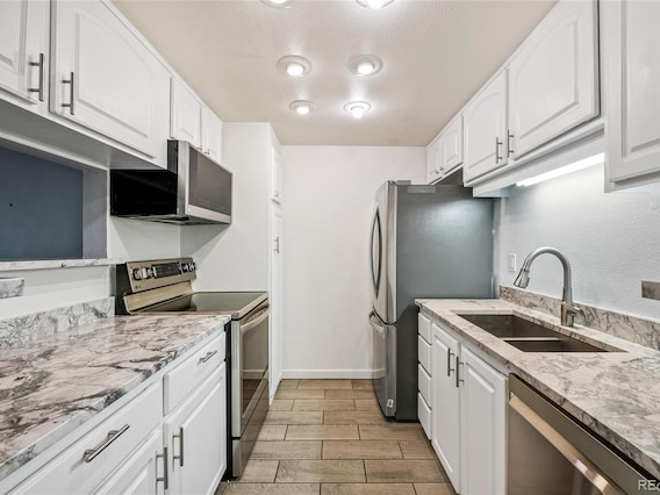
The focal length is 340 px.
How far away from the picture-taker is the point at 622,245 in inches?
53.7

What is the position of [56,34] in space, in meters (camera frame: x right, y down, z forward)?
(-0.87, -0.68, 1.12)

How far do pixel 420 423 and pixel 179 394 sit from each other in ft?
5.93

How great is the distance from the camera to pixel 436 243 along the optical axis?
2381mm

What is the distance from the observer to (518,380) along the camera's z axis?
1091 mm

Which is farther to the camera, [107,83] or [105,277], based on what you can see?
[105,277]

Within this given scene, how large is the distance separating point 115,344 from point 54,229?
77 cm

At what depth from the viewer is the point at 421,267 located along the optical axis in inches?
93.9

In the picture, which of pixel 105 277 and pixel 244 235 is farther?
pixel 244 235

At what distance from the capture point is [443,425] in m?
1.84

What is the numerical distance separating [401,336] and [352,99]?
1.68 metres

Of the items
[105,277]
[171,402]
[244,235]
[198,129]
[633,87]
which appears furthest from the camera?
[244,235]

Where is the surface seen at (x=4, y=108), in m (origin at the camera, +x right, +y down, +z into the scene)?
(-0.99, -0.42, 1.07)

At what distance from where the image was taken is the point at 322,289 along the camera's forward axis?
3372mm

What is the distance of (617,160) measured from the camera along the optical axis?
1.00 metres

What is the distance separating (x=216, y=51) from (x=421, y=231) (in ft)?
5.37

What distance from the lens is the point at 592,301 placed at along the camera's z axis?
4.98 feet

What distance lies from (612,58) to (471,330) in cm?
111

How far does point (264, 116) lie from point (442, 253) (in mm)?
1674

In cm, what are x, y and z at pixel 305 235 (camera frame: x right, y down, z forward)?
(-24, -12, 337)

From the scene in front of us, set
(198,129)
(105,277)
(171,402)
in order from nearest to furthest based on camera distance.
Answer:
(171,402) → (105,277) → (198,129)

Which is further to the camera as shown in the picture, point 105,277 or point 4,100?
point 105,277

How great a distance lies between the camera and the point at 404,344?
2.42m
